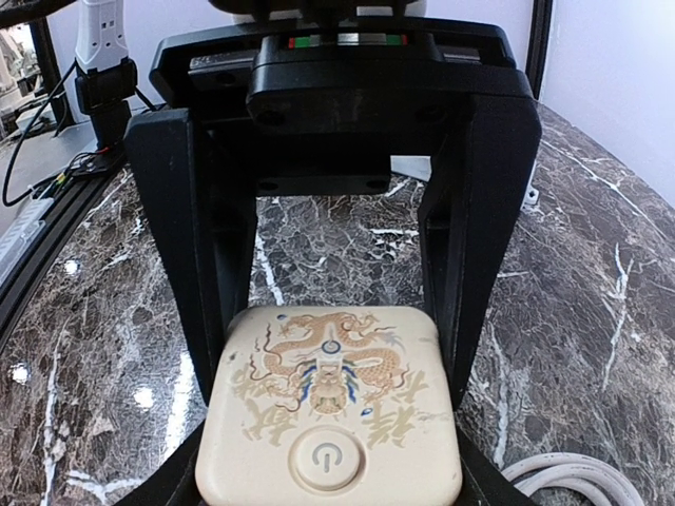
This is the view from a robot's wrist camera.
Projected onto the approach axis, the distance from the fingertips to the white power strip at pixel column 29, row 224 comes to 24.8 centimeters.
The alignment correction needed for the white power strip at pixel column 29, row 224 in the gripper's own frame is 35.7 centimeters to the left and 2.2 centimeters down.
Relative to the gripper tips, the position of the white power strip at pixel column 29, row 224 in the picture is higher.
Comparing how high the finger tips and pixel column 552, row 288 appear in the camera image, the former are lower.
